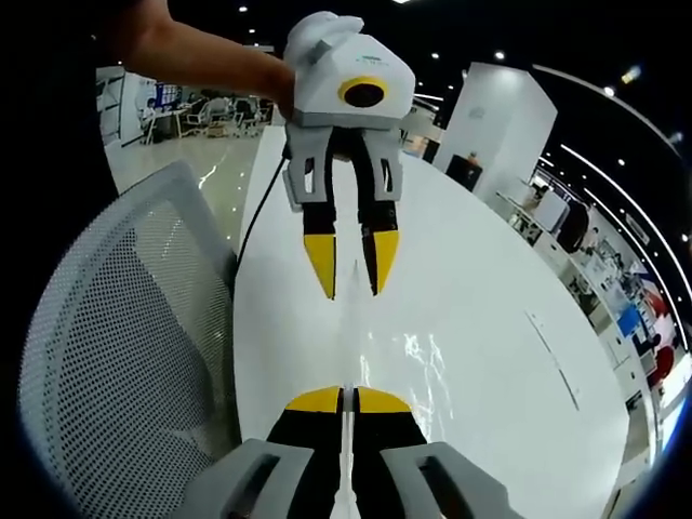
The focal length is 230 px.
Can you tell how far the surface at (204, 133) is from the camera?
~3543 millimeters.
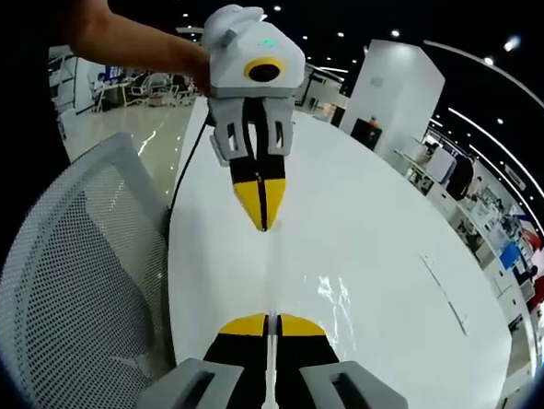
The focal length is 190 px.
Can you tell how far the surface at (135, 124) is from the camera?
~2698 millimeters.
